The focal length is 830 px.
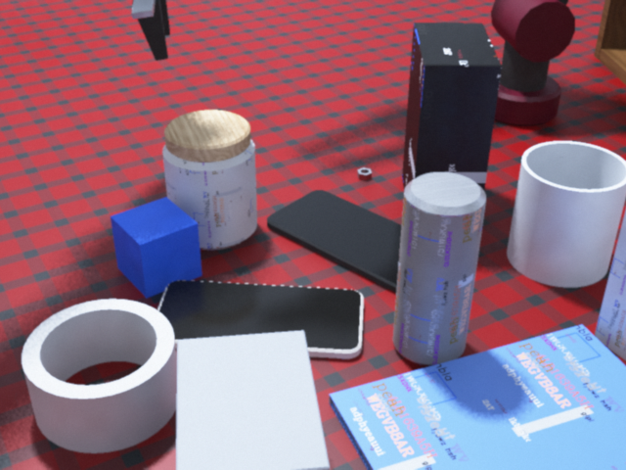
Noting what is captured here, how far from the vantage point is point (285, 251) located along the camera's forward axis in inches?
28.40

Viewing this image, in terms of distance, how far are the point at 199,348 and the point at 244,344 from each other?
27mm

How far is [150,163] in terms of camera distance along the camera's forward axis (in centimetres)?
85.4

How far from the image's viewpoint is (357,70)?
1061mm

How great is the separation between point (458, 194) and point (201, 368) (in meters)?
0.198

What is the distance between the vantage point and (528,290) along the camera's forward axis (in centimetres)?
67.7

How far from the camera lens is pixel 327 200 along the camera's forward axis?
77.8 centimetres

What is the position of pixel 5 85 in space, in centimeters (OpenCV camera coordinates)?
(-38.0, -18.4, 101.8)

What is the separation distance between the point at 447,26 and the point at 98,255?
363mm

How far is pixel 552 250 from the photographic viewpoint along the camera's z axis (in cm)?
66.6

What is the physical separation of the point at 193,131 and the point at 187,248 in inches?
3.86

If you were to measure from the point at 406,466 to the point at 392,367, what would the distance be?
99 millimetres

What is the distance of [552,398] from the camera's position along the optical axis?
562mm

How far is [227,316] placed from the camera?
0.632 meters

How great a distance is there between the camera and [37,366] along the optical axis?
526 mm

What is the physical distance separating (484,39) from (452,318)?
26.4 cm

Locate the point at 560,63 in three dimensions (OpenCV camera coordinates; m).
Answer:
(0.320, -0.222, 1.085)

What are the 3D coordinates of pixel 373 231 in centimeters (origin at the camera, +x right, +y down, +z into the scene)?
(5.3, -0.3, 73.3)
